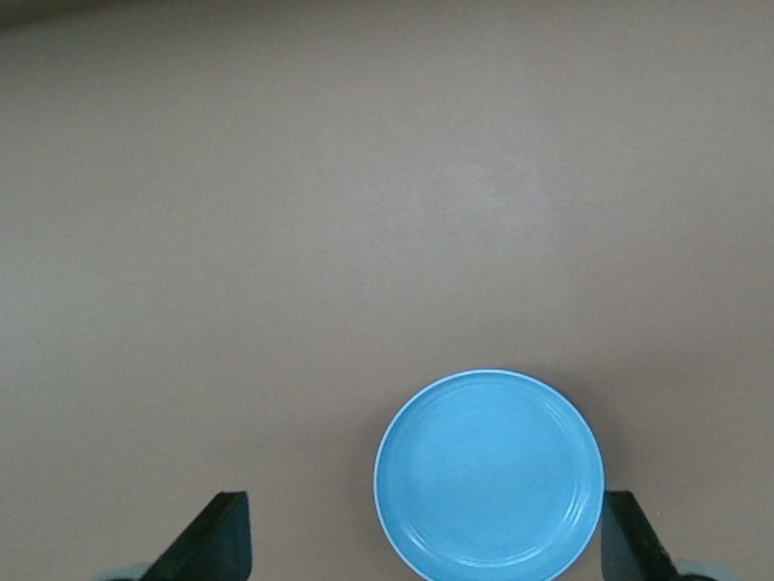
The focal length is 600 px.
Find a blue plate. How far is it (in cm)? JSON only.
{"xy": [489, 475], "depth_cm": 53.0}
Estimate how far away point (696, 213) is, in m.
0.530
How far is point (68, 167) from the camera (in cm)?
54.5
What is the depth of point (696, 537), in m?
0.531
